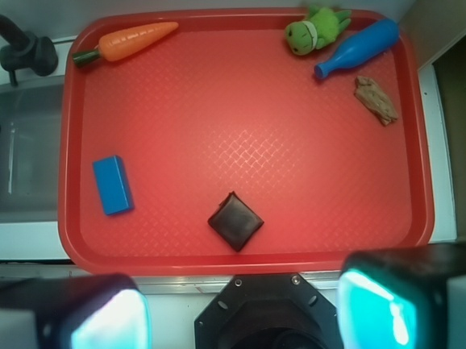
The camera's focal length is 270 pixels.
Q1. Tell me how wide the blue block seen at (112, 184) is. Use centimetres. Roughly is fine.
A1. 3 centimetres

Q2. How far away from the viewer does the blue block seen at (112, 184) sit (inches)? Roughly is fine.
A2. 11 inches

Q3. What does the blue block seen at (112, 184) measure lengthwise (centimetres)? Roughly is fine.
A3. 6 centimetres

